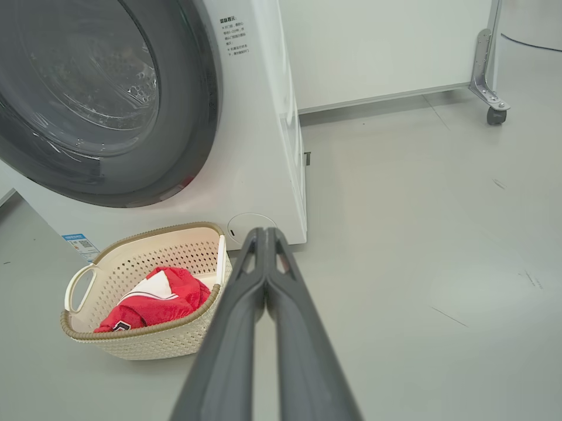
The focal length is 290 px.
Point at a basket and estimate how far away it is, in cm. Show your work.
Pixel: (182, 246)
Endpoints: (135, 235), (157, 358)
Size in the image = sqrt((157 - 135)**2 + (358 - 235)**2) = 125 px
Actual size ~ 24.3 cm
Distance = focal length * actual size / size in the image = 290 * 24.3 / 125 = 56.4 cm
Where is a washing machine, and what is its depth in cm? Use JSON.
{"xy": [122, 95], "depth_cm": 47.9}
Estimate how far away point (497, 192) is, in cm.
63.4
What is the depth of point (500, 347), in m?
0.413
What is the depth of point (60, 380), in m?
0.551
